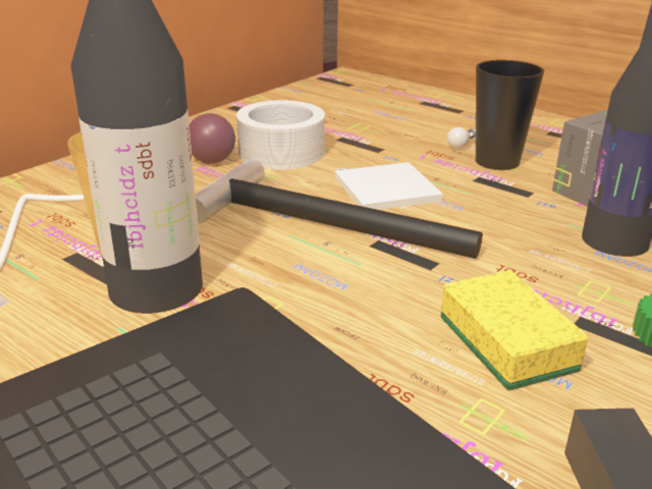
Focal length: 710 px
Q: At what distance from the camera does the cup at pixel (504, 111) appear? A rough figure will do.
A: around 767 mm
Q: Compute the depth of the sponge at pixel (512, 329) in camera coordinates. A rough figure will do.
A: around 486 mm
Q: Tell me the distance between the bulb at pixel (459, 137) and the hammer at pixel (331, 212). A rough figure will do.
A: around 257 mm
